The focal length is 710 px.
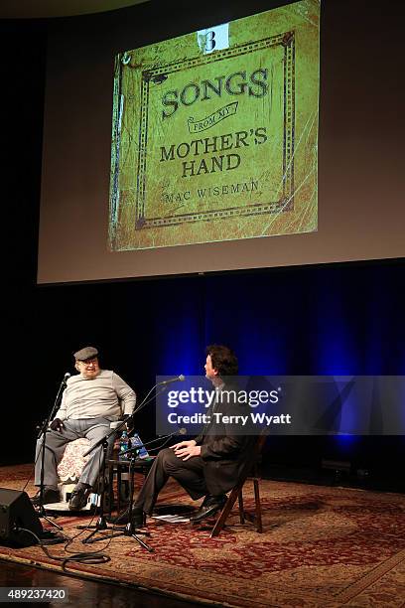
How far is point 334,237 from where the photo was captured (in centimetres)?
490

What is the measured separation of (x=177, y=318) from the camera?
7.52 m

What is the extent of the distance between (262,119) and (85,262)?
6.35ft

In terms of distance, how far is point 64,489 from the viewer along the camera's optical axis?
16.4 ft

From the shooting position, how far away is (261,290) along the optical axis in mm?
7055

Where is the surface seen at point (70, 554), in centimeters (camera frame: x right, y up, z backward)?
(-68, -130, -369)

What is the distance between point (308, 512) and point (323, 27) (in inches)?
135

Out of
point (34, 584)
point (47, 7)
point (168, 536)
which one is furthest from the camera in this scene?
point (47, 7)

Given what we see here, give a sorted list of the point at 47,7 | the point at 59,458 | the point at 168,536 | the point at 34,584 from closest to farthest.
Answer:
the point at 34,584, the point at 168,536, the point at 59,458, the point at 47,7

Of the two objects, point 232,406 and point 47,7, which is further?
point 47,7

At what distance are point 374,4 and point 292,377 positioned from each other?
3.33m

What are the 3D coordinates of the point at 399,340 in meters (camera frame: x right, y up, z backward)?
(1.72, -0.32, -6.20)

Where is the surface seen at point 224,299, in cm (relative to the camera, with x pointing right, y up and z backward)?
(23, 5, -725)

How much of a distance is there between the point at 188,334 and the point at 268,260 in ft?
8.02

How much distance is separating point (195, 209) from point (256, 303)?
180 cm

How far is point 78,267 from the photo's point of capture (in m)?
6.11

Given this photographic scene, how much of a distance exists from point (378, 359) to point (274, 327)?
111cm

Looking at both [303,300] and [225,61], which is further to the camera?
[303,300]

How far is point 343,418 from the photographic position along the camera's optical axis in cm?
639

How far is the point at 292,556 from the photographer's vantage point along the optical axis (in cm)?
370

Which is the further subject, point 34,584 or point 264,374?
point 264,374

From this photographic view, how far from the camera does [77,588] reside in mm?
3201

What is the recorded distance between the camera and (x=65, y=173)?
628cm
